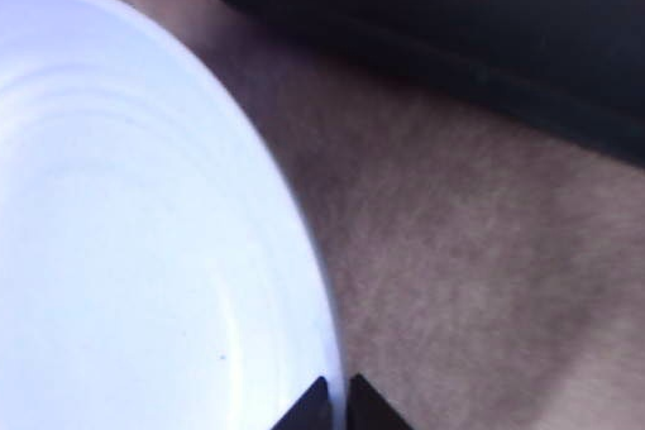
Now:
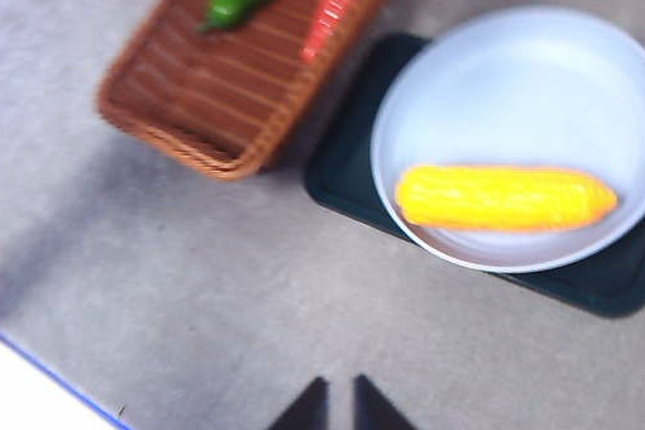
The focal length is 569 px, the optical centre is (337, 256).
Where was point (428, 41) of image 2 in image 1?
out of view
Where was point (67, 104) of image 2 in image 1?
out of view
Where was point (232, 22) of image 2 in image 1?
out of view
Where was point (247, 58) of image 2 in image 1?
out of view
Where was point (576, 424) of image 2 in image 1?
out of view
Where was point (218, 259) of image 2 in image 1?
hidden
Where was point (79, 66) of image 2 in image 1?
out of view
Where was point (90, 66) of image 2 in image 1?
out of view
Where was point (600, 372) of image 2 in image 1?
out of view
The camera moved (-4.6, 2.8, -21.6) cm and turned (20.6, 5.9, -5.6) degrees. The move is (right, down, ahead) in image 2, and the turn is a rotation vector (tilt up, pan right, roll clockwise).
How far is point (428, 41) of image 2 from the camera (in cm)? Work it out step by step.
Same point in image 1: out of view, so can't triangulate
Estimated depth ≈ 47.6 cm
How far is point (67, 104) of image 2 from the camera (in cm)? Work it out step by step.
Same point in image 1: out of view, so can't triangulate
Estimated depth ≈ 60.3 cm
